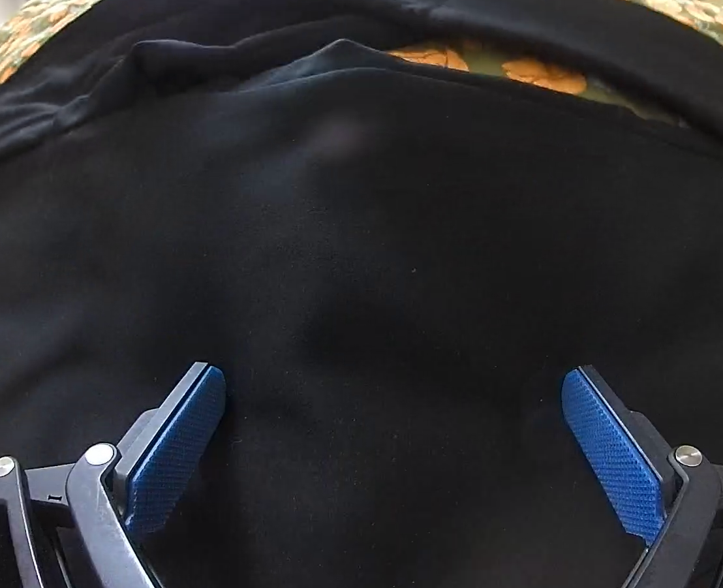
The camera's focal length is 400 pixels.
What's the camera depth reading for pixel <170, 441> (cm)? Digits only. 8.0
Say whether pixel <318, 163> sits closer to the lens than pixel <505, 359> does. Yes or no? No.
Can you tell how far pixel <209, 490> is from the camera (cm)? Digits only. 9.5
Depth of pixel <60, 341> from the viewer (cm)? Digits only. 11.5
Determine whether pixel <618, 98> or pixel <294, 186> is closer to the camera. pixel <294, 186>
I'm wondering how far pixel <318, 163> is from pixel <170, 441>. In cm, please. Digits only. 9.4
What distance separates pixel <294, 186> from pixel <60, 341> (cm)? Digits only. 10.3
